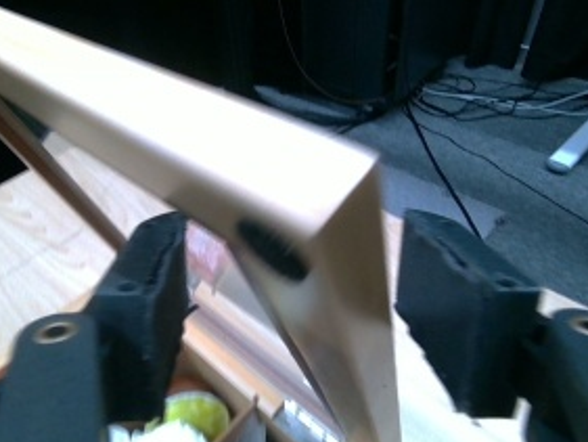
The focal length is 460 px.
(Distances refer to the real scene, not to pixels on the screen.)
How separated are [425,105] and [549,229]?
0.723m

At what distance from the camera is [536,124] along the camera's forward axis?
172.3cm

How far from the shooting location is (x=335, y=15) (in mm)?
1466

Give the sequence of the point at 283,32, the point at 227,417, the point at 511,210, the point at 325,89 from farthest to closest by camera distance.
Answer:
1. the point at 325,89
2. the point at 283,32
3. the point at 511,210
4. the point at 227,417

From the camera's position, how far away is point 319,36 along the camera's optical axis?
1531 millimetres

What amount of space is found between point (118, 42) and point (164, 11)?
0.183 meters

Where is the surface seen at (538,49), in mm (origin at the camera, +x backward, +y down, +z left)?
(-1855, -677, -958)

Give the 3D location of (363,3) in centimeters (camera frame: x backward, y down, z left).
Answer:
(-142.3, -68.0, -21.2)

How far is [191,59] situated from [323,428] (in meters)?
1.459

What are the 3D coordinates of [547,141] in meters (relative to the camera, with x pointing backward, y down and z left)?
(-1.651, -0.278, -0.875)

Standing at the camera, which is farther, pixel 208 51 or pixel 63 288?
pixel 208 51

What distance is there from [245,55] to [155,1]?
0.373 meters

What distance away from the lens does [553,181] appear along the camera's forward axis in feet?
4.928

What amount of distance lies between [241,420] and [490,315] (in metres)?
0.210

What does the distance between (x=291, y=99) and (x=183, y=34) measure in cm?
49.6

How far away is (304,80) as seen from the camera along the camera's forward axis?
165.8 cm

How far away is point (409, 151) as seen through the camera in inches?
64.51

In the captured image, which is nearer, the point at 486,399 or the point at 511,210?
the point at 486,399

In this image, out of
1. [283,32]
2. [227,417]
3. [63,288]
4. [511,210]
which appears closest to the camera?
[227,417]

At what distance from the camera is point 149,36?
1.322 m

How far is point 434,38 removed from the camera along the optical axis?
5.709 feet

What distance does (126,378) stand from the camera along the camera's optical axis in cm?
7.0
